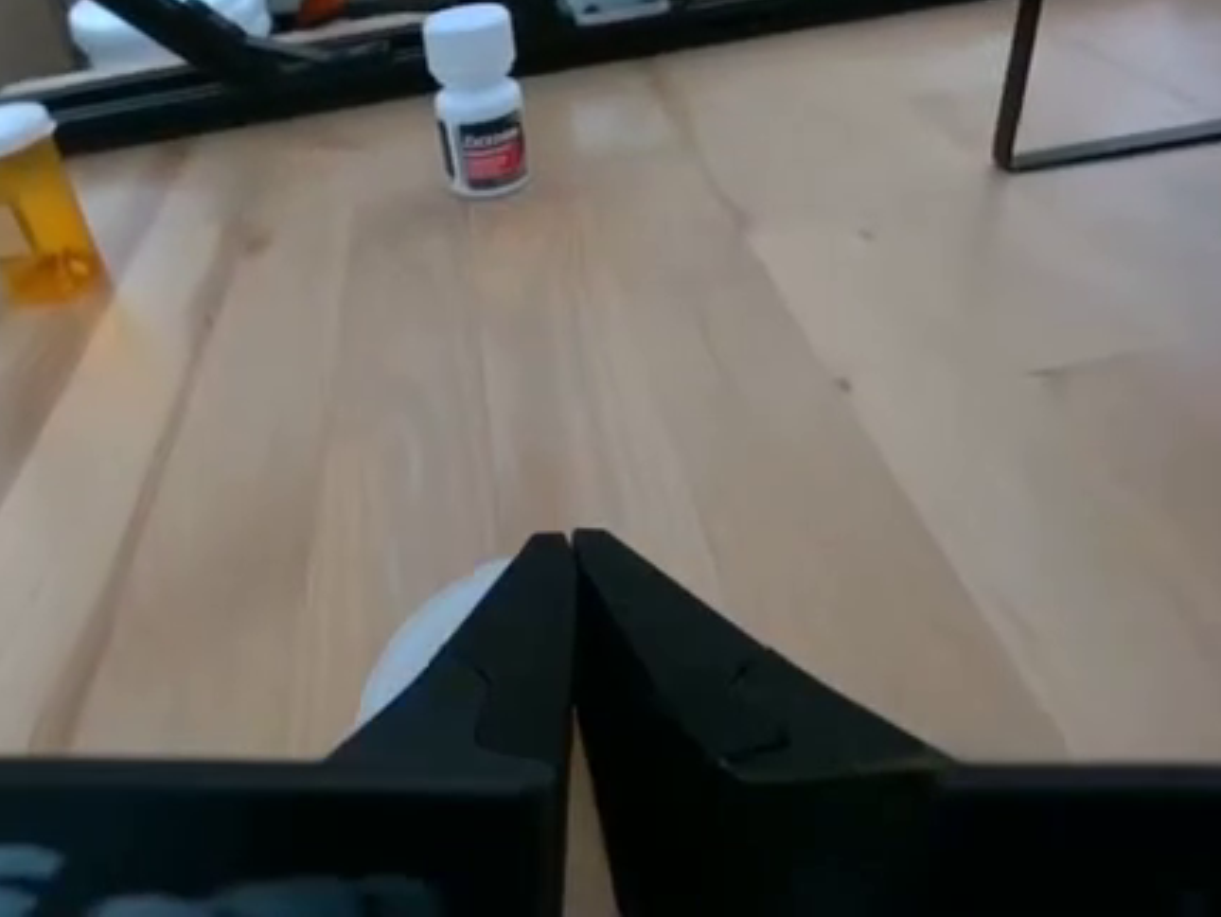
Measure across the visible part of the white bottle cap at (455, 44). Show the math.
Actual size ≈ 3.0 cm
Opposite edges: (424, 44), (512, 44)
Apparent size = 512 - 424 = 88 px
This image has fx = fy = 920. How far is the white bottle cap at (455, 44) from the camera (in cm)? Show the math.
Depth = focal length × actual size / apparent size = 920 × 3.0 / 88 = 31.4 cm
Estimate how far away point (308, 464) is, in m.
0.23
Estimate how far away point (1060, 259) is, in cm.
25.7
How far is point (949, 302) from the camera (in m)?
0.25
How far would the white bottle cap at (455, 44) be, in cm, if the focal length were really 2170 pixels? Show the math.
Depth = focal length × actual size / apparent size = 2170 × 3.0 / 88 = 74.0 cm
